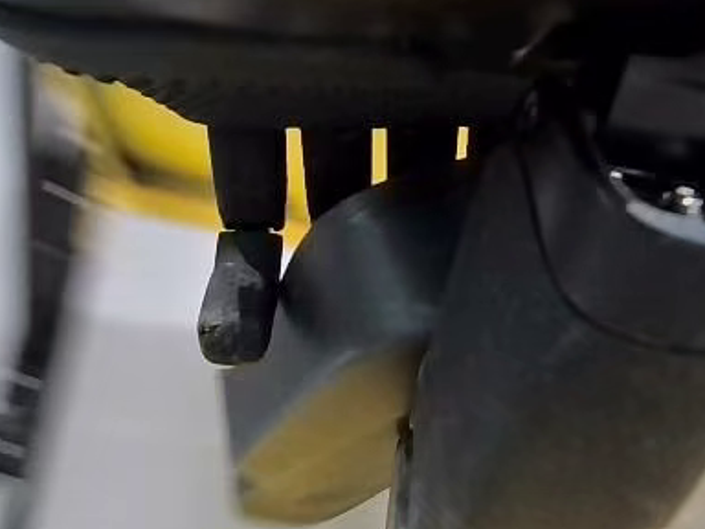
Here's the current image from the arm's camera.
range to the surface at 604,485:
7.6 centimeters
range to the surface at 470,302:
8.1 centimeters
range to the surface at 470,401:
8.3 centimeters
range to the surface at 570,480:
7.7 centimeters
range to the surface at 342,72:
6.3 centimeters
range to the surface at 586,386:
6.9 centimeters
